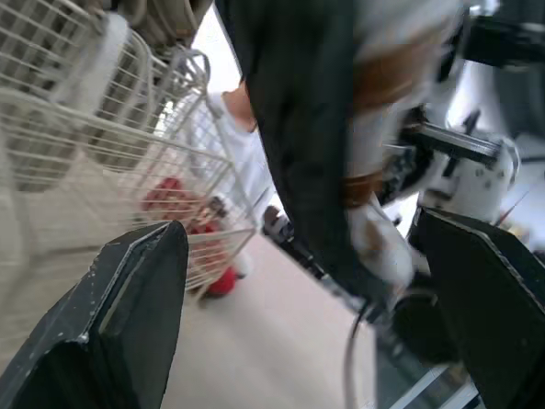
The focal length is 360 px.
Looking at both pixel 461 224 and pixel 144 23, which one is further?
pixel 144 23

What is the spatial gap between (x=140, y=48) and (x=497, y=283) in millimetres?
242

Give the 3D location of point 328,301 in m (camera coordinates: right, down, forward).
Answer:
(0.103, 0.176, 0.670)

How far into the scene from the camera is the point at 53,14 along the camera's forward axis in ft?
0.682

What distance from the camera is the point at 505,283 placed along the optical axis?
0.067 meters

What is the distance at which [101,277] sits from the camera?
64 mm

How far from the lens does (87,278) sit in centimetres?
6.4

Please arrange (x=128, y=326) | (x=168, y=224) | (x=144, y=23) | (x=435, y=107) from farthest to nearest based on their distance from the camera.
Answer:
(x=144, y=23) > (x=435, y=107) > (x=168, y=224) > (x=128, y=326)

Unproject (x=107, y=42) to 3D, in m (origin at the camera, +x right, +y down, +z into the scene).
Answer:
(-0.102, -0.101, 0.227)

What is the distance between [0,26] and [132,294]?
8.61 inches

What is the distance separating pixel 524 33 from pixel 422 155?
0.068m

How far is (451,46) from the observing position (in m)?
0.169

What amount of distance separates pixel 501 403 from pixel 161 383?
0.215ft

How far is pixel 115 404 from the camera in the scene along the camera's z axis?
61mm

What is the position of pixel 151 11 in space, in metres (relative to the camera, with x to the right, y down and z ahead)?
(-0.084, -0.134, 0.253)

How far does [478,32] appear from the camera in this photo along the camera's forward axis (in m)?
0.169

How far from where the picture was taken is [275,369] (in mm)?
377

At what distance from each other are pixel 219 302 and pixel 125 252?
0.369 metres

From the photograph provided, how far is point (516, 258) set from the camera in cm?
6.8

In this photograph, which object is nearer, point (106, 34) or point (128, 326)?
point (128, 326)

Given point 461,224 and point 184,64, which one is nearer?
point 461,224

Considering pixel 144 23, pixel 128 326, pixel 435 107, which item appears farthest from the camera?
pixel 144 23
